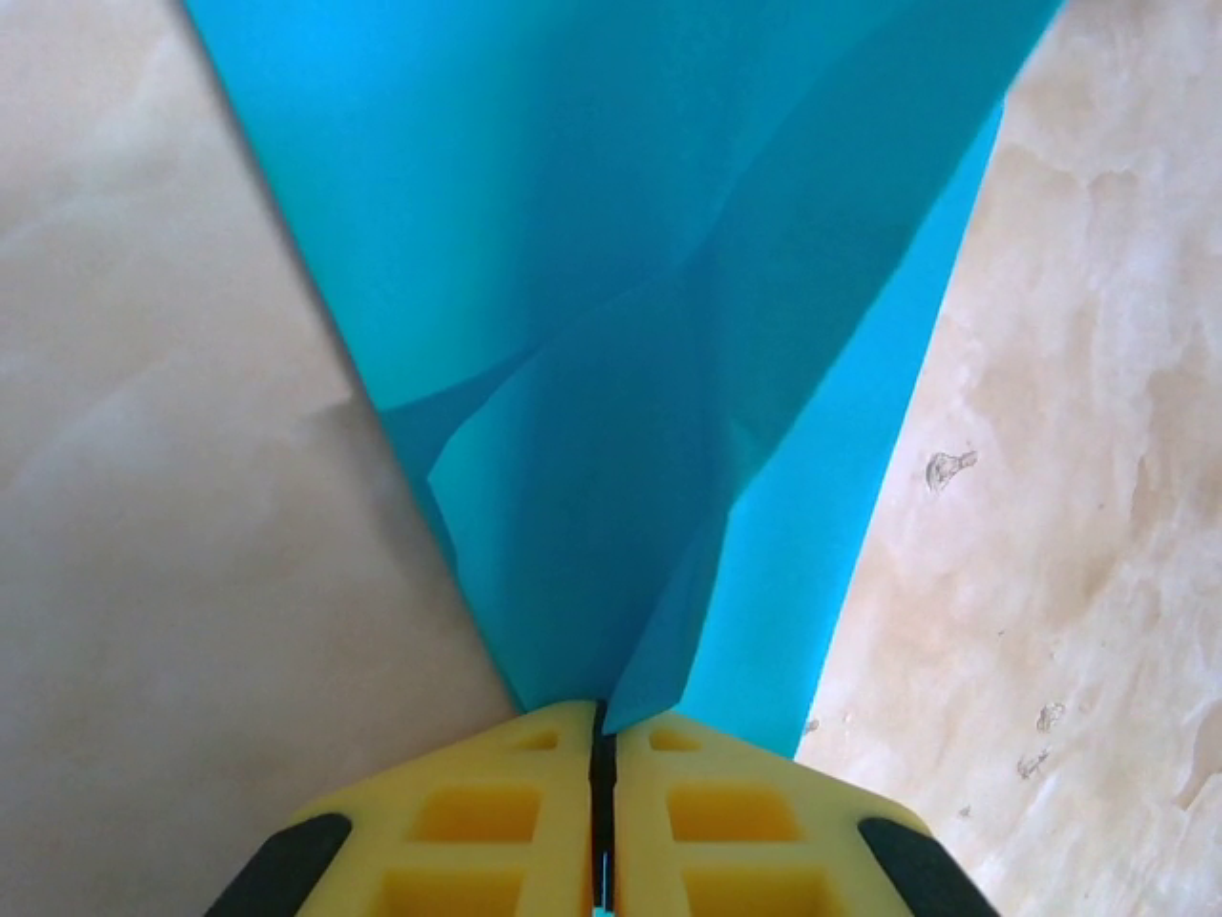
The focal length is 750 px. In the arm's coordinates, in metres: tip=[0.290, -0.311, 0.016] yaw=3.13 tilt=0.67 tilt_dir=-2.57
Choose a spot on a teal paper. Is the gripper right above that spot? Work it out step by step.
Teal paper: at (631, 247)
Spot straight below the gripper: (594, 731)
Offset right in the picture ≈ 0.002 m
Offset up in the picture ≈ 0.060 m
Picture right, in the arm's axes = (cos(yaw), sin(yaw)) = (cos(3.13), sin(3.13)) = (-1.000, 0.012)
Picture up, in the arm's axes = (-sin(yaw), cos(yaw)) = (-0.012, -1.000)
Move = offset right * picture right + offset up * picture up = 0.002 * (-1.000, 0.012) + 0.060 * (-0.012, -1.000) = (-0.003, -0.060) m
New position = tip + move = (0.290, -0.311) + (-0.003, -0.060) = (0.287, -0.371) m
Length of the move = sqrt((-0.003)^2 + (-0.060)^2) = 0.060 m
Lined up (within 0.02 m)? 0.060 >= 0.02, so no
